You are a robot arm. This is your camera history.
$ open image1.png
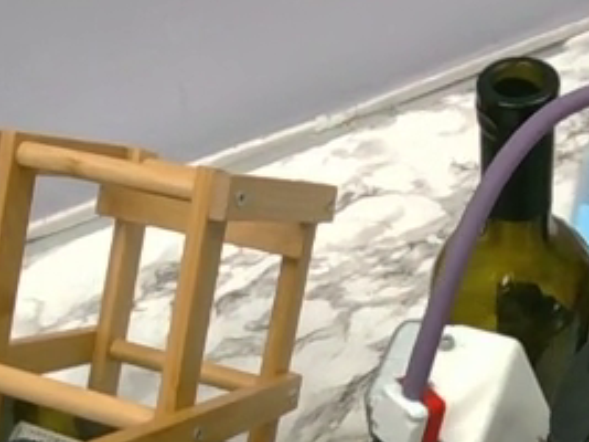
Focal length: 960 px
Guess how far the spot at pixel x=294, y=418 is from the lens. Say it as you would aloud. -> Six hundred one millimetres
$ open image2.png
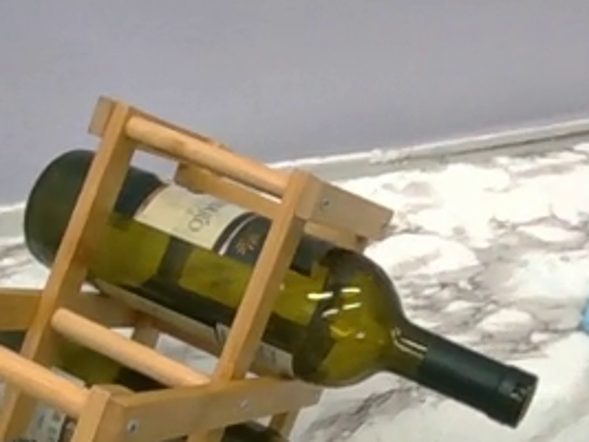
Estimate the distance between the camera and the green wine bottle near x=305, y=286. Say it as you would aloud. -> Four hundred ninety-seven millimetres
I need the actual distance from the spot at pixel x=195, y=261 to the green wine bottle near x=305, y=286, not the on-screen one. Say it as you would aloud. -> Sixty millimetres
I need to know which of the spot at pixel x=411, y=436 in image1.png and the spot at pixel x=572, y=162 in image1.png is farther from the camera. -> The spot at pixel x=572, y=162 in image1.png
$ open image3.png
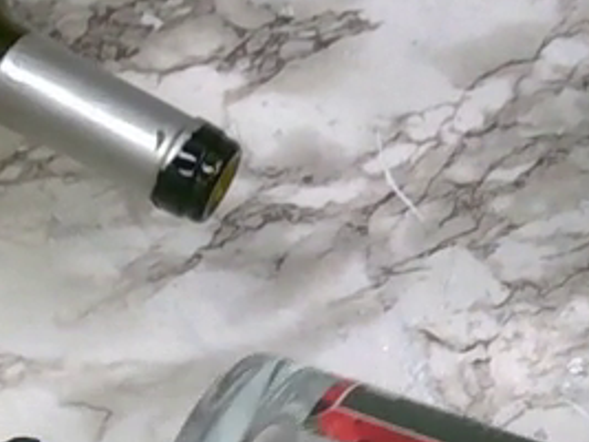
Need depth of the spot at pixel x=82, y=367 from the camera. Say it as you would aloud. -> Three hundred thirty-nine millimetres
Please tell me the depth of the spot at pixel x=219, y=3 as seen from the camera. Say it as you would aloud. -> Four hundred four millimetres
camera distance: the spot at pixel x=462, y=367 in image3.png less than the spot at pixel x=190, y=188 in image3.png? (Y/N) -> N
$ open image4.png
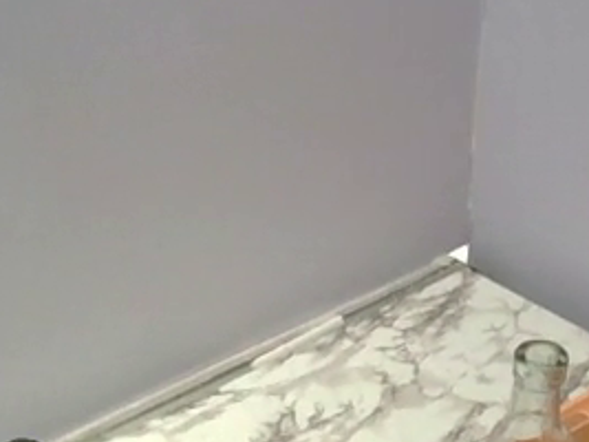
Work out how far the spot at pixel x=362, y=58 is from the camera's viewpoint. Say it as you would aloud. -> Nine hundred forty-five millimetres
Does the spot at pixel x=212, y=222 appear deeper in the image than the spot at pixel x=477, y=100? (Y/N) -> N
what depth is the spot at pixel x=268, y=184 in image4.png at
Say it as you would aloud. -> Nine hundred twenty-eight millimetres
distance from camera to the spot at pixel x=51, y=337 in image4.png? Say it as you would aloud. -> Eight hundred thirty-four millimetres
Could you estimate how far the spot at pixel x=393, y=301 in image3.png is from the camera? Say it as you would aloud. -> Three hundred sixty-two millimetres
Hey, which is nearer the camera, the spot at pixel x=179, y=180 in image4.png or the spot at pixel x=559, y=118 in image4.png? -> The spot at pixel x=179, y=180 in image4.png
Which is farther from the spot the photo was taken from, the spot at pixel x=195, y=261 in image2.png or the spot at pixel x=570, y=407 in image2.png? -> The spot at pixel x=570, y=407 in image2.png
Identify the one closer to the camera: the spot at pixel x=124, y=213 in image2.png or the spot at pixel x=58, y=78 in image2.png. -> The spot at pixel x=124, y=213 in image2.png
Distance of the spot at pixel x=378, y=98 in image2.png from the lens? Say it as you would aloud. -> Eight hundred thirty-nine millimetres
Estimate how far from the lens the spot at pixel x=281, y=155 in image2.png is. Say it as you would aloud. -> Eight hundred fifty-three millimetres
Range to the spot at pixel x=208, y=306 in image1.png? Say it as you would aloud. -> Four hundred twenty-two millimetres
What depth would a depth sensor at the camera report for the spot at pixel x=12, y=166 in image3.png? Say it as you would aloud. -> Three hundred sixty-six millimetres
